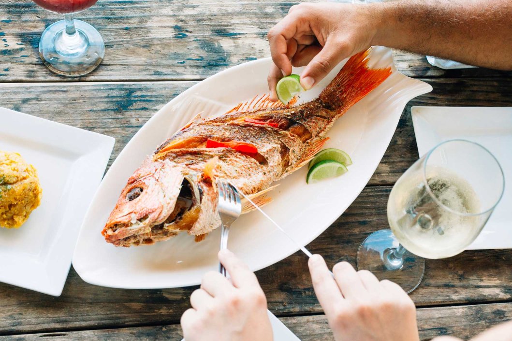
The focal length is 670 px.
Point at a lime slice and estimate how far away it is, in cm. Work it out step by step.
Position in the image: (331, 157)
Endpoints: (312, 158), (350, 157)
Apparent size = sqrt((350 - 312)^2 + (158 - 157)^2) = 38 px
Actual size: about 4.4 cm
Depth = focal length * actual size / apparent size = 670 * 4.4 / 38 = 77.6 cm
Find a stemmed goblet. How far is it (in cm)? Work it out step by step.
Position in the image: (434, 211)
Endpoints: (376, 275), (488, 151)
Apparent size = sqrt((488 - 376)^2 + (275 - 151)^2) = 167 px
Actual size: about 15.1 cm
Depth = focal length * actual size / apparent size = 670 * 15.1 / 167 = 60.6 cm
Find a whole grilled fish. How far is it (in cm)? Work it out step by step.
Position in the image: (229, 158)
Endpoints: (102, 233), (389, 68)
Apparent size = sqrt((389 - 102)^2 + (233 - 68)^2) = 331 px
Actual size: about 36.4 cm
Depth = focal length * actual size / apparent size = 670 * 36.4 / 331 = 73.7 cm
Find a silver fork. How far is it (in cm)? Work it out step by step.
Position in the image: (226, 212)
Endpoints: (224, 276), (228, 183)
Apparent size = sqrt((228 - 224)^2 + (276 - 183)^2) = 93 px
Actual size: about 9.6 cm
Depth = focal length * actual size / apparent size = 670 * 9.6 / 93 = 69.2 cm
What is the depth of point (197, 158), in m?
0.72
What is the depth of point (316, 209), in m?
0.76
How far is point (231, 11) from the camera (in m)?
0.86
